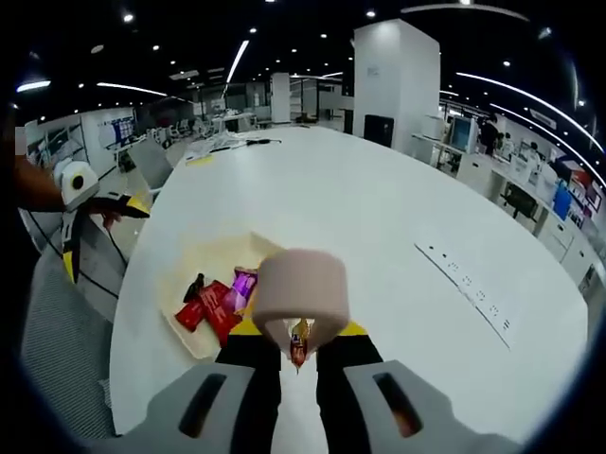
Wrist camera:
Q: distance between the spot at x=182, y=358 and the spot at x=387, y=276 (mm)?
323
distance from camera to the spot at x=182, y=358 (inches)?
7
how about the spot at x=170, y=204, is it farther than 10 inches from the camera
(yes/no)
Yes.
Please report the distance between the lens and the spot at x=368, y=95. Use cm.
248
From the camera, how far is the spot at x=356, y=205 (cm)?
48
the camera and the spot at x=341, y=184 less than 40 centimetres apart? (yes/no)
No.
